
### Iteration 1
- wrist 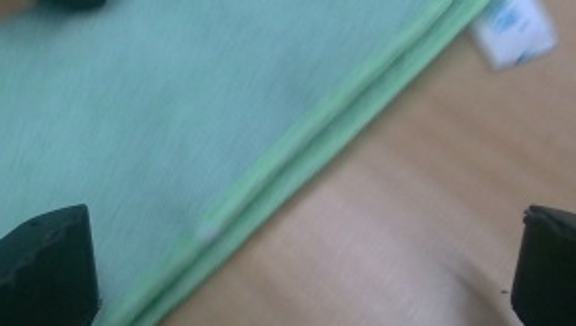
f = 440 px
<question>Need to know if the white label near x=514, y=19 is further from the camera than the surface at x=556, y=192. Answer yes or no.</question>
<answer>Yes.</answer>
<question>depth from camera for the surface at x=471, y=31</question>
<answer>15.0 cm.</answer>
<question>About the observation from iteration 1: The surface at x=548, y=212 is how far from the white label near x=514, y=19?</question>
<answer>9.3 cm.</answer>
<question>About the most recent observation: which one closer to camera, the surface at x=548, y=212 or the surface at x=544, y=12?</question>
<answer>The surface at x=548, y=212.</answer>

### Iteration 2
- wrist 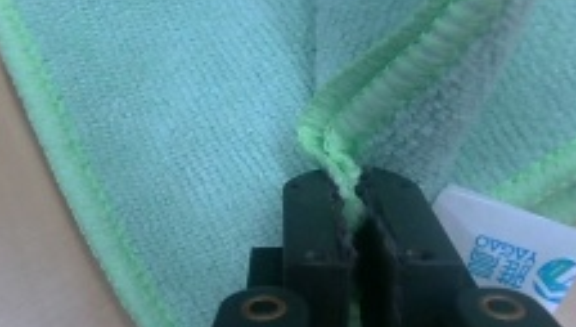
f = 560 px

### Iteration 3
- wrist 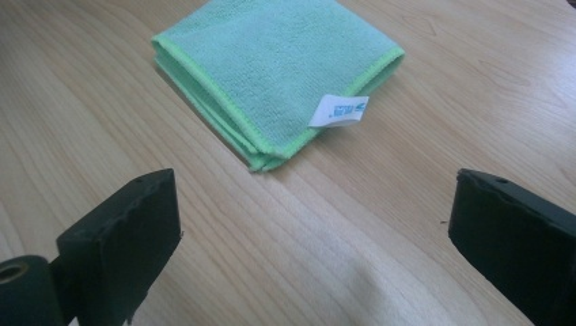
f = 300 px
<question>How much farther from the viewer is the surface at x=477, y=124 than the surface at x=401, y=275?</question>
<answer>4.2 cm.</answer>
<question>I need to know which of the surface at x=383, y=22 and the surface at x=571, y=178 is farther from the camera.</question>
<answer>The surface at x=383, y=22.</answer>
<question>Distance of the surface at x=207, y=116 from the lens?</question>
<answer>18.5 cm.</answer>
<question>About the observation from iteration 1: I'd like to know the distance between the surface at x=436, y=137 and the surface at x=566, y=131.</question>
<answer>3.6 cm.</answer>
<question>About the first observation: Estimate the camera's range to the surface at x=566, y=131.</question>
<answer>12.9 cm.</answer>
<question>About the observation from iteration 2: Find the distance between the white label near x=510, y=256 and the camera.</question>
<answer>8.6 cm.</answer>
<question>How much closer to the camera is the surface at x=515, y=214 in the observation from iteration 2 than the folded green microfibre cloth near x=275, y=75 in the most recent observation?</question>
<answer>9.5 cm.</answer>
